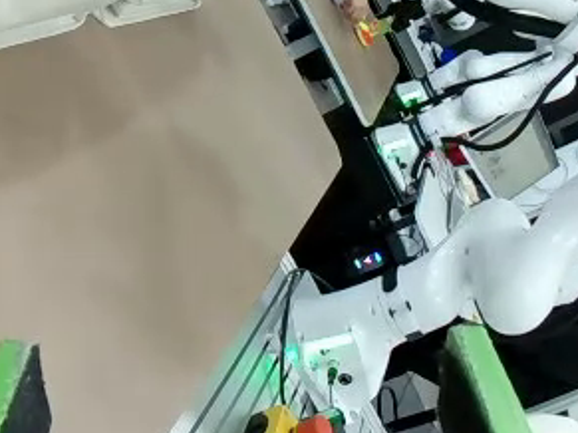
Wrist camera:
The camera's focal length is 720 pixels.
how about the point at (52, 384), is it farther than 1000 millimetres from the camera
No.

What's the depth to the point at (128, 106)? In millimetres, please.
642 millimetres.

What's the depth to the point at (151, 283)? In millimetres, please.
572 millimetres.

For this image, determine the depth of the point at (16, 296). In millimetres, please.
429 millimetres.

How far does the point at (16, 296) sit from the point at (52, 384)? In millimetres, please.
59 millimetres.

